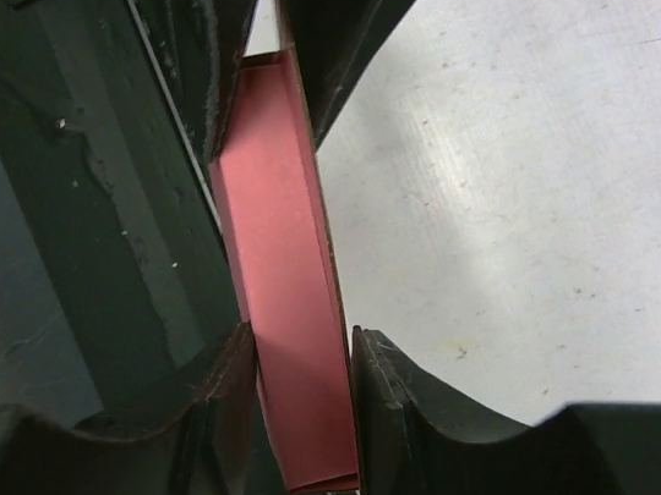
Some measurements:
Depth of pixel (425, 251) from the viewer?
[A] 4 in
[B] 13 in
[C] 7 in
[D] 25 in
[B]

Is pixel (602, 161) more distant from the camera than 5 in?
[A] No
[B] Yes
[B]

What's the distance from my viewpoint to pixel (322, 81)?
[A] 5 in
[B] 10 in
[A]

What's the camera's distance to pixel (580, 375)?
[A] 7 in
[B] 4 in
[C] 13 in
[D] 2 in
[C]

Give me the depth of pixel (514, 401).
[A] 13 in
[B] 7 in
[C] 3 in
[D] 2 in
[A]

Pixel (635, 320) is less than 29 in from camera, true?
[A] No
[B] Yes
[B]

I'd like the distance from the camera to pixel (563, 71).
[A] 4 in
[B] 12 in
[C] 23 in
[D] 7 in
[B]

